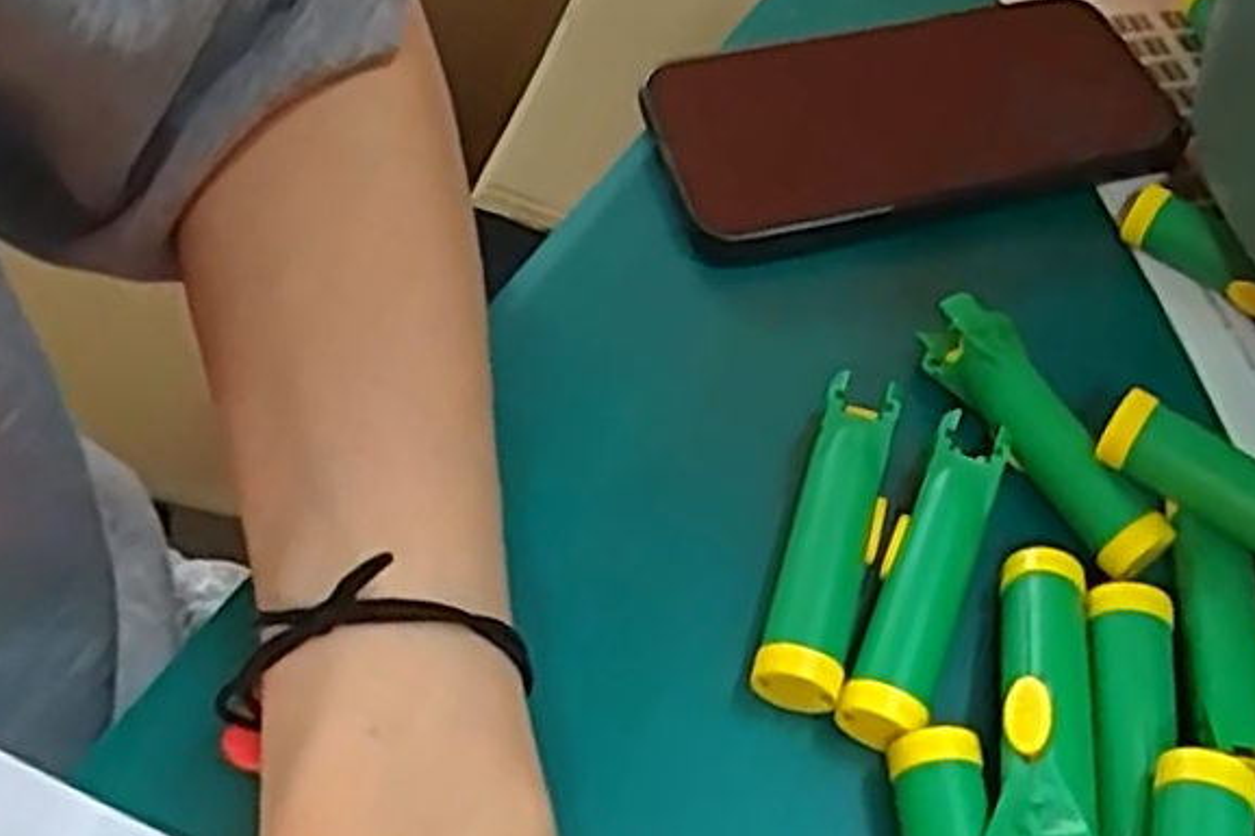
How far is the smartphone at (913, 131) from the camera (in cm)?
40.2
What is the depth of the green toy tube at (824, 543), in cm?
29.8
